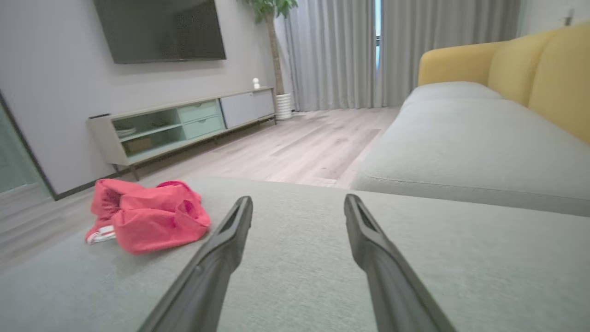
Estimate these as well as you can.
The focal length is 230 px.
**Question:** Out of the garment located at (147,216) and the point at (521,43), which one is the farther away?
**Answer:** point at (521,43)

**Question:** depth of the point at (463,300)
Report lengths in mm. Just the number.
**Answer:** 187

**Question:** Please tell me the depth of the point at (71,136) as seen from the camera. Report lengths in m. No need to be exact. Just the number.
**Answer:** 1.62

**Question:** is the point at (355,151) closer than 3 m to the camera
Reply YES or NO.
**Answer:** YES.

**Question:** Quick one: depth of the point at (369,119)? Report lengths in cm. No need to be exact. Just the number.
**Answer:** 266

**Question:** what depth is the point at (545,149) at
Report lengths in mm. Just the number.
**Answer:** 497

